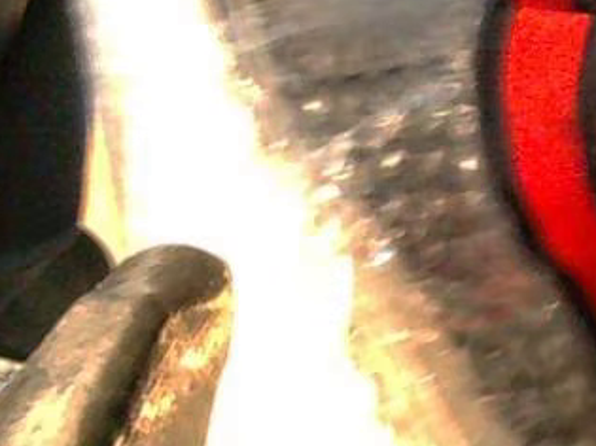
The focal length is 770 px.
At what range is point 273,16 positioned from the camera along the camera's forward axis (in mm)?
170

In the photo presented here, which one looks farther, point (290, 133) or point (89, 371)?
point (290, 133)

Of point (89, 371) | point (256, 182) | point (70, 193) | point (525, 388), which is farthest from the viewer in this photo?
point (70, 193)

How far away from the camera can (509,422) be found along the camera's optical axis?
10.2 centimetres

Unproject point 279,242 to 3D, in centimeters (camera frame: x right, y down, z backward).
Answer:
(-0.3, 0.3, -12.9)

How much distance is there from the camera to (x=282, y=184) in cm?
13.9

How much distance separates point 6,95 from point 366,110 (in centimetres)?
20.0

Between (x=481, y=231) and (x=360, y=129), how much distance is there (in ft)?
0.11

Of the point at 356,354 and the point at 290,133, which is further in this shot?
the point at 290,133

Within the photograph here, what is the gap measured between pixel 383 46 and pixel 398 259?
0.218ft

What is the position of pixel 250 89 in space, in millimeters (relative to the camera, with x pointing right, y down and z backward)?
(-9, -27, -159)

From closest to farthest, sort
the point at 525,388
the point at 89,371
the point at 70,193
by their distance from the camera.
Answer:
the point at 89,371 < the point at 525,388 < the point at 70,193

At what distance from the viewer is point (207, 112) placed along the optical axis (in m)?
0.16

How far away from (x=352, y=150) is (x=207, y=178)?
30 millimetres

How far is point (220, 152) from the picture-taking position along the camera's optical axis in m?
0.15

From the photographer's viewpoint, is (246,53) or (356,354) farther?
(246,53)

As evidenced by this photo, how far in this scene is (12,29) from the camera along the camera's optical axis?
27.2cm

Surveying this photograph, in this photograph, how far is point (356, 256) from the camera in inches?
4.78

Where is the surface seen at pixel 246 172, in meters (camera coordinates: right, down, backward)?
(-0.009, -0.009, -0.145)

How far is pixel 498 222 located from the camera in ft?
0.42

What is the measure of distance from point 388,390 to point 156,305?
0.04 m

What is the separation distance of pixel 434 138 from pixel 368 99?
0.062ft

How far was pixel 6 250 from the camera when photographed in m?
0.34
